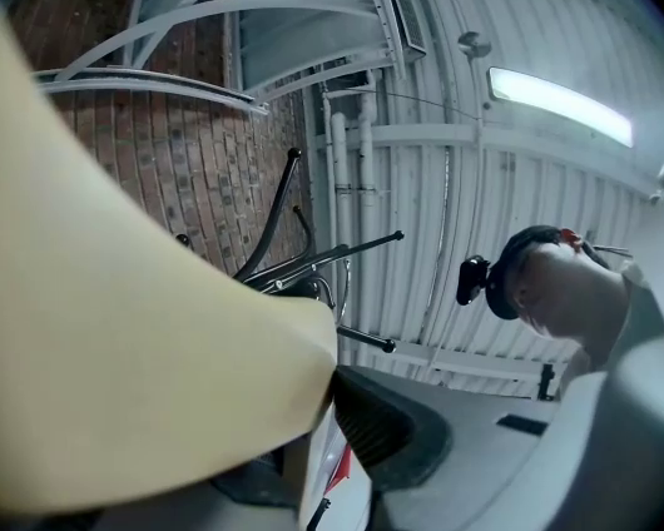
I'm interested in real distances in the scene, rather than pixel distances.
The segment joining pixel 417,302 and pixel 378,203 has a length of 1.0 m.
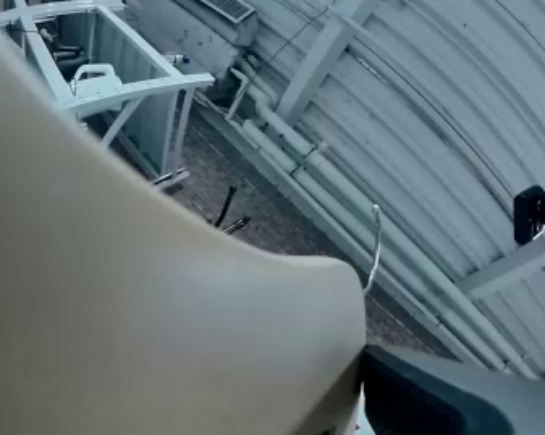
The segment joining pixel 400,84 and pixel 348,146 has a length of 0.6 m.
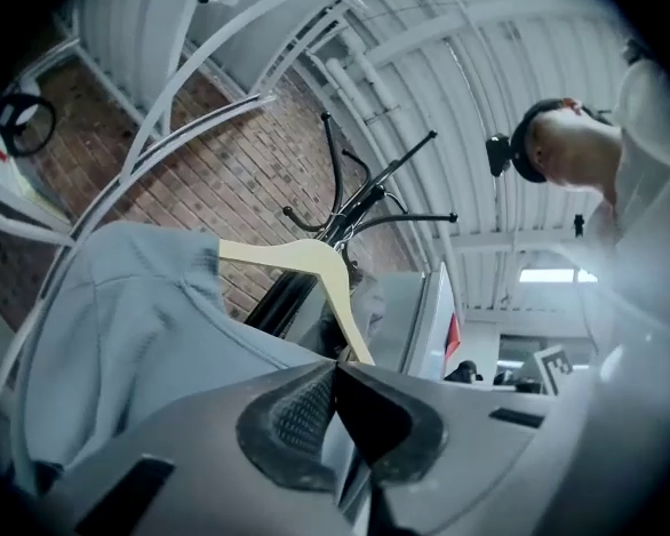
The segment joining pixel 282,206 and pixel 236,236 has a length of 0.3 m.
